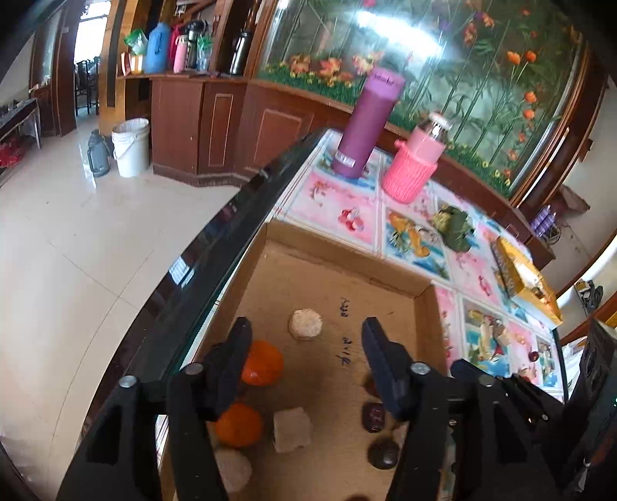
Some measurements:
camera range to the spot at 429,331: 8.8 inches
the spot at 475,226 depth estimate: 19.3 inches
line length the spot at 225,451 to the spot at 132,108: 81.1 inches
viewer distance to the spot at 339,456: 5.4 inches
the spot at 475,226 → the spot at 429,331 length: 16.9 inches
